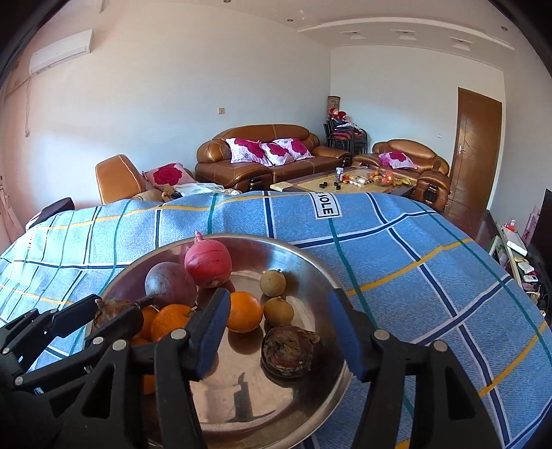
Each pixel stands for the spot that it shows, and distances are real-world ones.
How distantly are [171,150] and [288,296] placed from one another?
2574 mm

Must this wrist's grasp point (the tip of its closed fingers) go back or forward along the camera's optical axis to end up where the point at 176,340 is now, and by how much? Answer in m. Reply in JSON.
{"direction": "back", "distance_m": 0.061}

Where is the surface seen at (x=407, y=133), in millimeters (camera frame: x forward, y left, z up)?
(2917, -2302, 1853)

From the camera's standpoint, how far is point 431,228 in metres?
0.227

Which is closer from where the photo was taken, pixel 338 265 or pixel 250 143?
pixel 338 265

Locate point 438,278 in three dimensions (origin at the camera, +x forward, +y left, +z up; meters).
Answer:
(0.173, -0.167, -0.042)

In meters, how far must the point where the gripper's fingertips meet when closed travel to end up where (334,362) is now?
0.064

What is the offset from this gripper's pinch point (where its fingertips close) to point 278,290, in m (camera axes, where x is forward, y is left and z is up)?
(0.077, 0.001, -0.016)

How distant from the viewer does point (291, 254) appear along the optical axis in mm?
222

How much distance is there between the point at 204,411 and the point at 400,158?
133.41 inches

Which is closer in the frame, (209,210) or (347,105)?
(209,210)

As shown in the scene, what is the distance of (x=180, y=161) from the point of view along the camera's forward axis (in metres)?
2.290

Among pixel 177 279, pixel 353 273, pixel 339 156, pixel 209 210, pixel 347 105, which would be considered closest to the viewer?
pixel 177 279

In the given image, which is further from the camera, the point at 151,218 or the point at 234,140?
the point at 234,140

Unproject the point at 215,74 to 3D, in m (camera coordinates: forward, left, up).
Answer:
(2.057, 0.819, 2.111)

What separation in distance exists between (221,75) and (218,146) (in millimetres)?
1071

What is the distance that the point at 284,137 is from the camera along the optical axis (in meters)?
2.875

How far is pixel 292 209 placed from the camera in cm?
27.4

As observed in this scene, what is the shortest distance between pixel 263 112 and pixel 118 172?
2.451 m

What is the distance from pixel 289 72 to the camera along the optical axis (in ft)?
9.102

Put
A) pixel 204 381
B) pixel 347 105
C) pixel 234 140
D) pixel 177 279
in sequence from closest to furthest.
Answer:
pixel 204 381, pixel 177 279, pixel 234 140, pixel 347 105

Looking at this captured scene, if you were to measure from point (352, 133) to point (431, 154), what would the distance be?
142.4 cm

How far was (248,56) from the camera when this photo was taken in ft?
7.241

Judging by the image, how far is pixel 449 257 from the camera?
0.179 metres

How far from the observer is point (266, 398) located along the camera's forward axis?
0.123 meters

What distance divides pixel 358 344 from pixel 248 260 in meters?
0.182

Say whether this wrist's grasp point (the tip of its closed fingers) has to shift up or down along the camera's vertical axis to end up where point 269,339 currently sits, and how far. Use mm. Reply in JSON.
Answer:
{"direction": "down", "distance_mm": 40}
